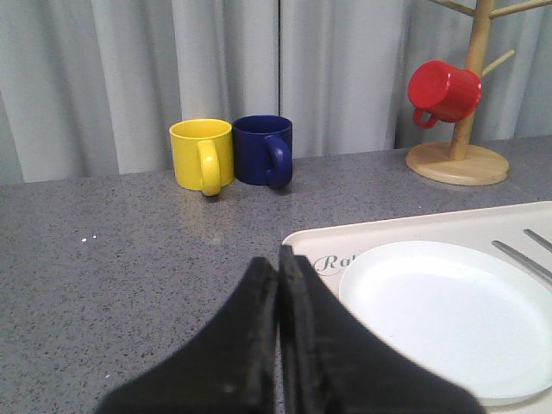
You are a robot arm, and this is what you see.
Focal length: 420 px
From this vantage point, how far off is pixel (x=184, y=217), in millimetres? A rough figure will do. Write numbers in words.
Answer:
five hundred forty-two millimetres
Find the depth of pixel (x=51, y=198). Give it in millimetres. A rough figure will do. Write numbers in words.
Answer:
five hundred ninety-five millimetres
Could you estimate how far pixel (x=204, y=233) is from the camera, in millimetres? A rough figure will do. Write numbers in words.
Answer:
five hundred eight millimetres
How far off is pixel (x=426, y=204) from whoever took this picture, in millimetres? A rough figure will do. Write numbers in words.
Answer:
five hundred fifty-eight millimetres
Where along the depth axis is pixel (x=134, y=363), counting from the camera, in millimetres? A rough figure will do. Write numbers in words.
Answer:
three hundred thirty-eight millimetres
